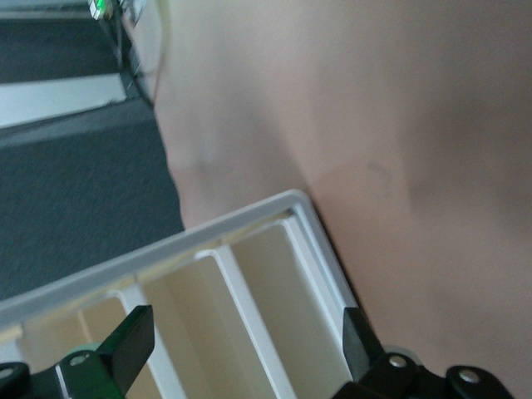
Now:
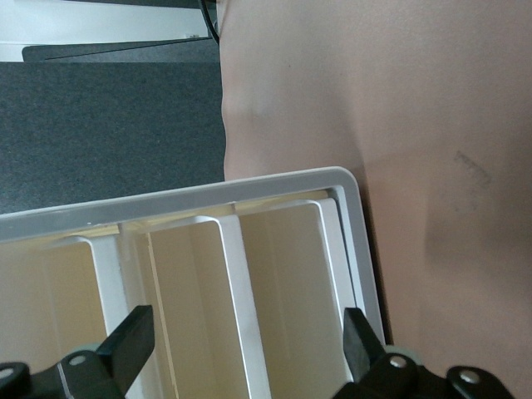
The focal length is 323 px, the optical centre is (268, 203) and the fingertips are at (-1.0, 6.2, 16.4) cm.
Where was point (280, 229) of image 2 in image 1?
[259, 250]
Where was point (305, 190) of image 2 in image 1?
[271, 215]
